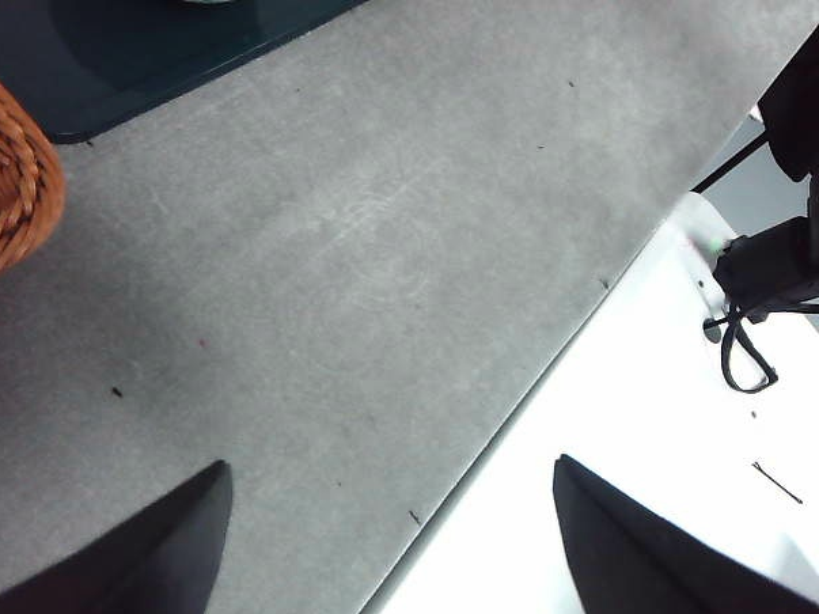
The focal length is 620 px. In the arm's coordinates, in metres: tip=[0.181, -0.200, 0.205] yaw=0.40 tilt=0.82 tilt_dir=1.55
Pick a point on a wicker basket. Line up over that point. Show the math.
Wicker basket: pixel (6, 170)
Where the gripper would land: (233, 528)
Gap right in the picture ≈ -0.105 m
Gap up in the picture ≈ 0.121 m
Picture right, in the arm's axes = (cos(yaw), sin(yaw)) = (cos(0.40), sin(0.40)) = (0.921, 0.389)
Picture up, in the arm's axes = (-sin(yaw), cos(yaw)) = (-0.389, 0.921)
Move = gap right · picture right + gap up · picture up = -0.105 · (0.921, 0.389) + 0.121 · (-0.389, 0.921) = (-0.144, 0.071) m
New position = tip + move = (0.181, -0.200) + (-0.144, 0.071) = (0.037, -0.129) m
Length of the move = √((-0.144)² + 0.071²) = 0.161 m
Lined up before moving (within 0.02 m)? 0.161 ≥ 0.02, so no
